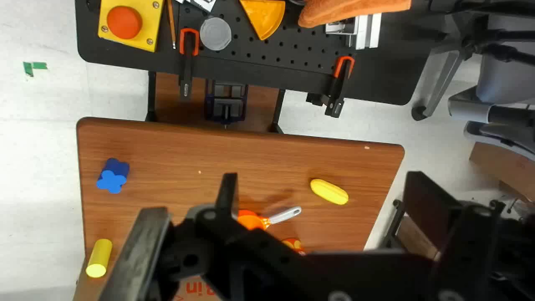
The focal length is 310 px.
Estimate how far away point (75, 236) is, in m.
1.328
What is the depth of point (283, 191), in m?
0.595
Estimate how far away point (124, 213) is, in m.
0.545
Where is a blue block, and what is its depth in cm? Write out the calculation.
Pixel: (114, 174)
Endpoints: (107, 189), (120, 162)
Apparent size = sqrt((120 - 107)^2 + (189 - 162)^2) = 30 px
Physical size: about 4.6 cm
Distance = focal length * physical size / apparent size = 310 * 4.6 / 30 = 47.5 cm
